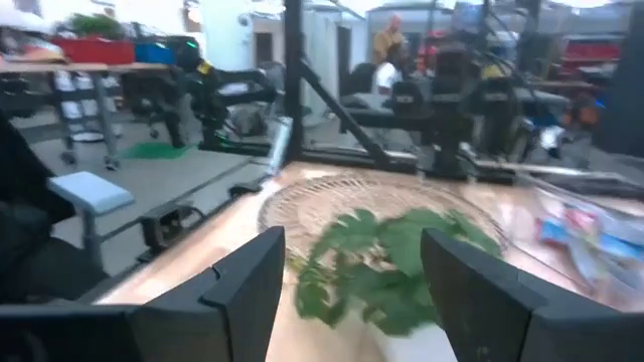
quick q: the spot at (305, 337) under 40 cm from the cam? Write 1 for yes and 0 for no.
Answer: 1
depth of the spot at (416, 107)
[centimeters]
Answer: 58.4 cm.
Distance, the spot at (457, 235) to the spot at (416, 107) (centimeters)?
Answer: approx 39.4 cm
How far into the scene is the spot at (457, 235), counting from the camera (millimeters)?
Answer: Depth: 236 mm.
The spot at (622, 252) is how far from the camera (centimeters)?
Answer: 41.9 cm from the camera.
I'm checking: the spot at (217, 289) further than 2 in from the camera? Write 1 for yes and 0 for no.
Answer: 1
